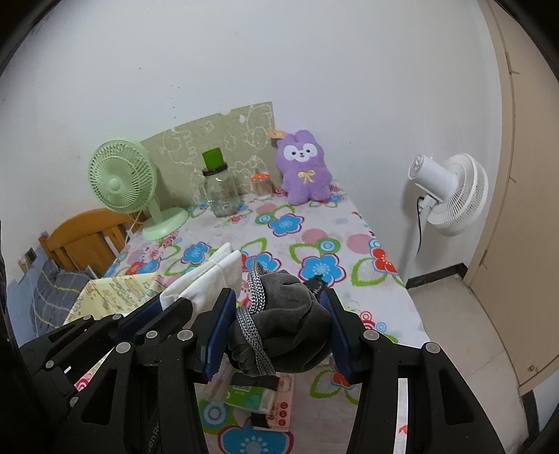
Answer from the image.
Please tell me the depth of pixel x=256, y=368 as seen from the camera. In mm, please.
Depth: 96 millimeters.
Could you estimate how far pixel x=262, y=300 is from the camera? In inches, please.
About 4 inches.
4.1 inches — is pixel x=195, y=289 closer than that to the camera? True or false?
false
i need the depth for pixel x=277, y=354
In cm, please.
Roughly 9 centimeters.
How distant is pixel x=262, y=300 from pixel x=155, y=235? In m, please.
About 0.59 meters apart.
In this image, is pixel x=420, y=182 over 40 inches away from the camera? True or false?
false
